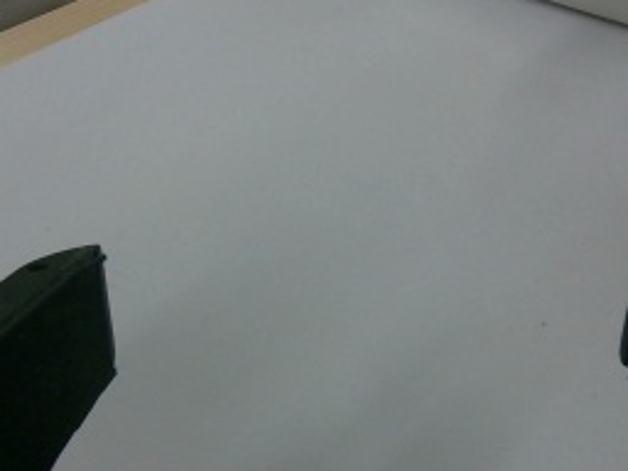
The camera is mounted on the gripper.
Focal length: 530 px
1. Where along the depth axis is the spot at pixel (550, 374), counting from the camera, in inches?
7.5 inches
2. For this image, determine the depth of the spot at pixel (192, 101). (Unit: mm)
315 millimetres
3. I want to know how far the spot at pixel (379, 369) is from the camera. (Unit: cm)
19.7 centimetres
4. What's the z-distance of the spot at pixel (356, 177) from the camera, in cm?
26.4 centimetres
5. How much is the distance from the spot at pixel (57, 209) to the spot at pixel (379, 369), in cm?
17.4 centimetres
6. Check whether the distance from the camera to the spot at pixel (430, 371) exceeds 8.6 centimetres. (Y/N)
Y
